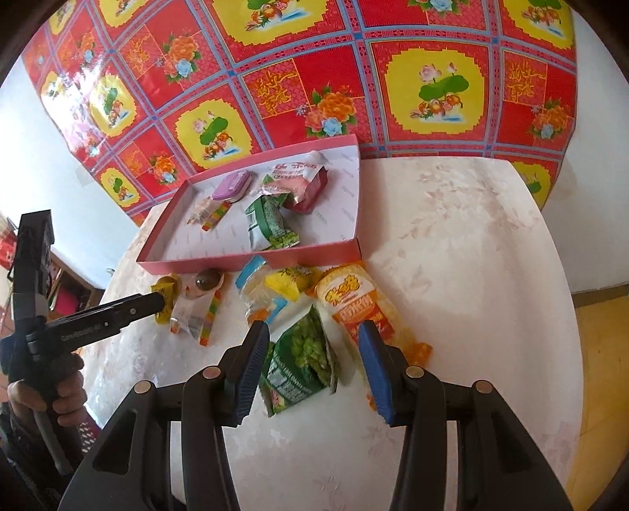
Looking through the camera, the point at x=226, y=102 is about 9.4 inches away.
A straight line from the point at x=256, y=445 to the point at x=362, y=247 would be 7.1 inches long.
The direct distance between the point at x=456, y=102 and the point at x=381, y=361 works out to 10.8 inches.
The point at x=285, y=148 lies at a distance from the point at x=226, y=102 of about 4.1 inches.
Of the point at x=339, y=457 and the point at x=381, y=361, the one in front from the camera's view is the point at x=381, y=361.
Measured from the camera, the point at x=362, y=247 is 8.1 inches away.
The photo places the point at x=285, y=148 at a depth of 11.5 inches.
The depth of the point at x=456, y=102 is 7.5 inches.
